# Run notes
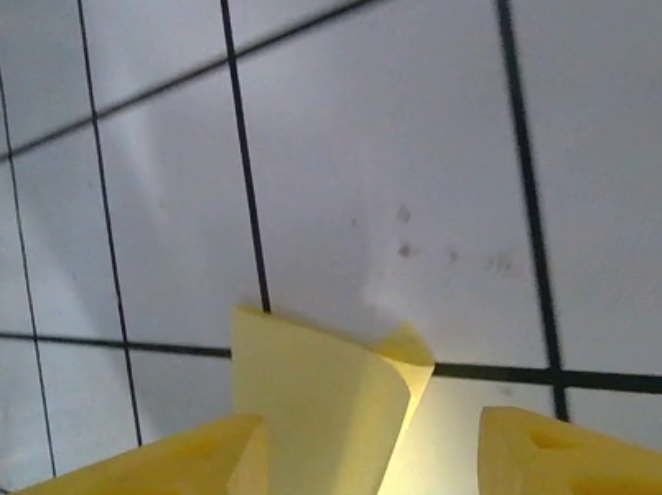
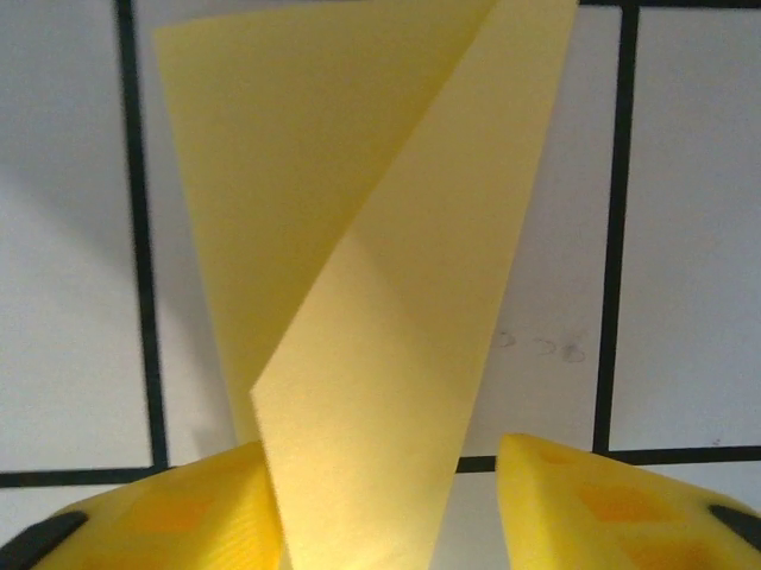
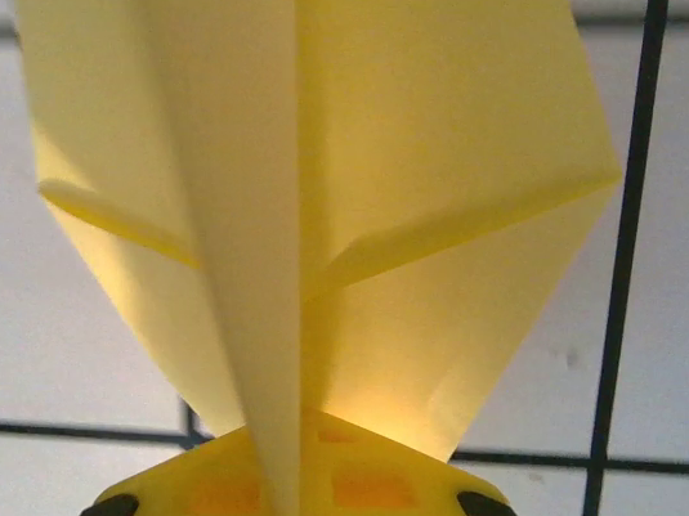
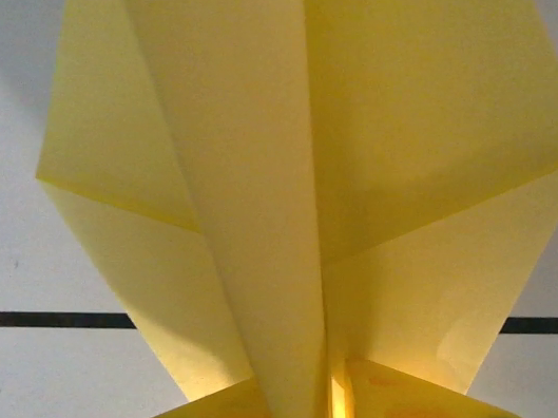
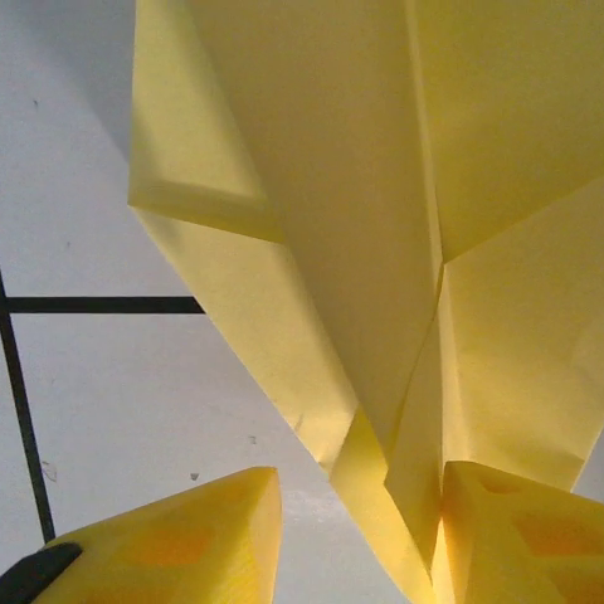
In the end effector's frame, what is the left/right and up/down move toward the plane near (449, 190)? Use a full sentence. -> Centering the claw on the plane near (449, 190) means moving it 1.7 cm to the right and 5.0 cm up.
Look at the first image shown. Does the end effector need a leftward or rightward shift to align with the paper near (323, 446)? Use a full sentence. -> Aligning the TCP with the paper near (323, 446) requires a shift to the left.
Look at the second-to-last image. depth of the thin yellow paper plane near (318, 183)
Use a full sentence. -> Looking through the camera, the thin yellow paper plane near (318, 183) is about 8.4 cm away.
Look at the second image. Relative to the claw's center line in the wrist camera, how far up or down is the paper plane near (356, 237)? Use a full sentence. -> Relative to where the jaws point in the wrist view, the paper plane near (356, 237) is 3.9 cm up.
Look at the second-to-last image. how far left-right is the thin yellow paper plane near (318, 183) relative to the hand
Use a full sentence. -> In the left-right direction, the thin yellow paper plane near (318, 183) is displaced from the claw by 0.2 cm to the left.
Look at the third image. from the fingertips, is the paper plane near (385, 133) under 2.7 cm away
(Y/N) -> N.
